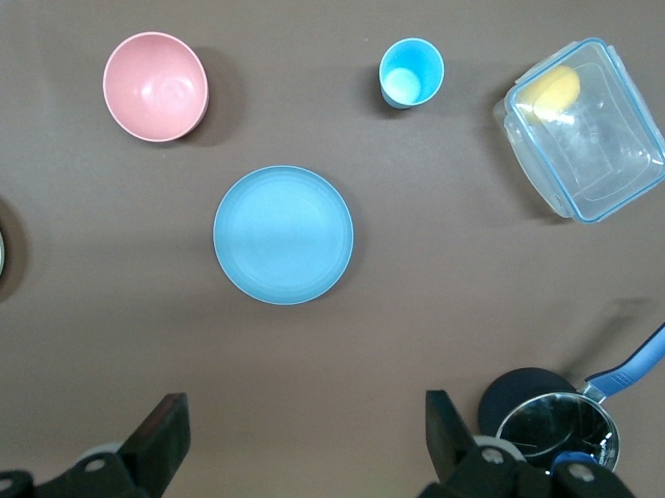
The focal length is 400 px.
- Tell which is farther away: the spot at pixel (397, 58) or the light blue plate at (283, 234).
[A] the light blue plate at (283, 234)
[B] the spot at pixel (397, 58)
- A
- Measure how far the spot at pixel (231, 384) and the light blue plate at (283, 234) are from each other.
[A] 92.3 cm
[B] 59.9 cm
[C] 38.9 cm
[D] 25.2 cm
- D
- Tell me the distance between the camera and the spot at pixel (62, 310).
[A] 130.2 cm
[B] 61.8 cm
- B
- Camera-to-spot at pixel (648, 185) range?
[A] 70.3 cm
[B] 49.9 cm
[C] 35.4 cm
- B
